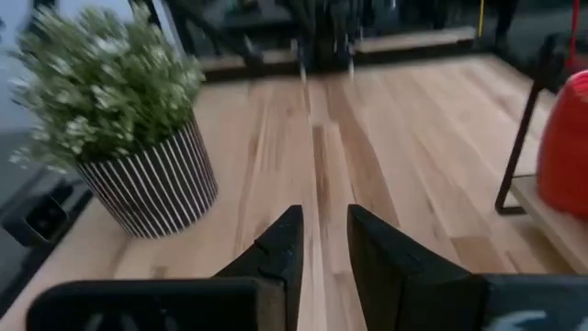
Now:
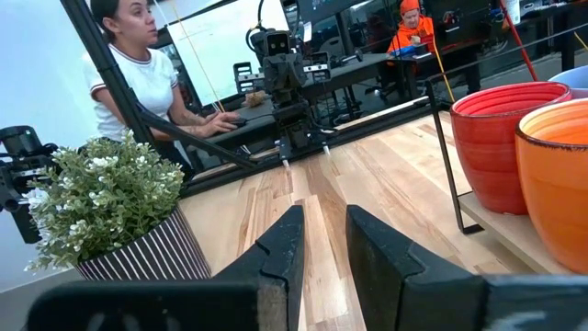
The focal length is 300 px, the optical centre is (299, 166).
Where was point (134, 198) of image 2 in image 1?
[148, 101]
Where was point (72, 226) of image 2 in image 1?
[70, 123]
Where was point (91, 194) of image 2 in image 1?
[94, 88]
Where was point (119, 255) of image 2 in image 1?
[125, 162]
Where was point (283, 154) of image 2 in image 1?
[303, 66]
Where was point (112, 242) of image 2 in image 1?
[118, 147]
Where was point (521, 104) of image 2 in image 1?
out of view
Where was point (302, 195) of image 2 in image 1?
[321, 121]
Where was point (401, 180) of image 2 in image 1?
[434, 131]
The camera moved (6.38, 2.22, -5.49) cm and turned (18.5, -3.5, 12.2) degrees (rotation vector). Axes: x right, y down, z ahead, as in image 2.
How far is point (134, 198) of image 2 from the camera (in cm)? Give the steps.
Same point in image 1: (148, 101)
Lens distortion: small
Without the rotation = (148, 101) rotated by (-18.5, 3.5, -12.2) degrees = (171, 229)
Shift in x = 171 - 134 = 37 px
Pixels from centre = 171 - 299 = -128 px
Depth = (focal length * move right - pixels from centre * move ahead) / shift = (300 * 6.38 - (-128) * (-5.49)) / 37 = (1914 - 702.72) / 37 = 1211.28 / 37 = 32.7 cm
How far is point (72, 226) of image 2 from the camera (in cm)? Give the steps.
Same point in image 1: (70, 123)
Lens distortion: small
Without the rotation = (70, 123) rotated by (-18.5, 3.5, -12.2) degrees = (98, 267)
Shift in y = 267 - 226 = 41 px
Pixels from centre = 267 - 166 = 101 px
Depth = (focal length * move down - pixels from centre * move ahead) / shift = (300 * 2.22 - 101 * (-5.49)) / 41 = (666 - (-554.49)) / 41 = 1220.49 / 41 = 29.8 cm
